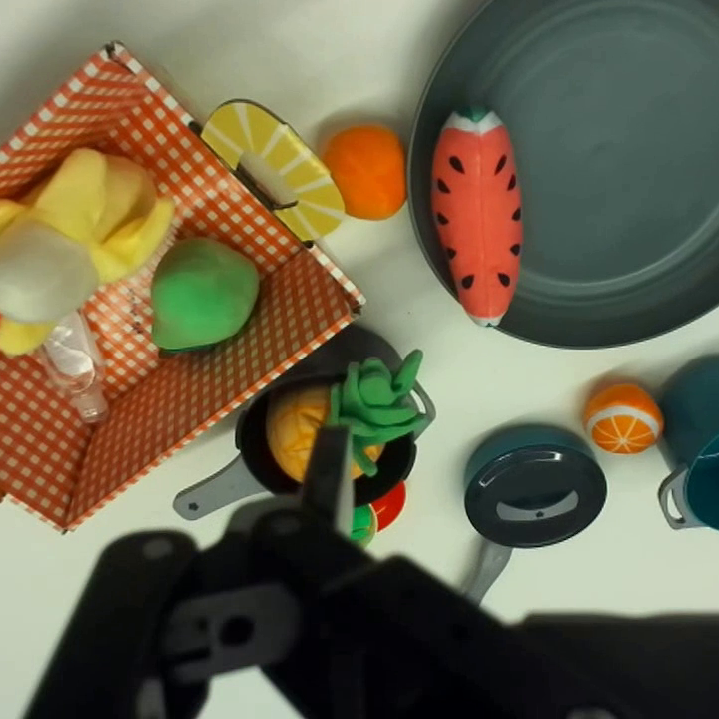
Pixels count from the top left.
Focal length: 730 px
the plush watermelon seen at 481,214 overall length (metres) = 0.126
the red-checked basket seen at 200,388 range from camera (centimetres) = 46.7
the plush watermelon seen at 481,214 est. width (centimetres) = 5.1
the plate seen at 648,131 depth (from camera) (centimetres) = 45.7
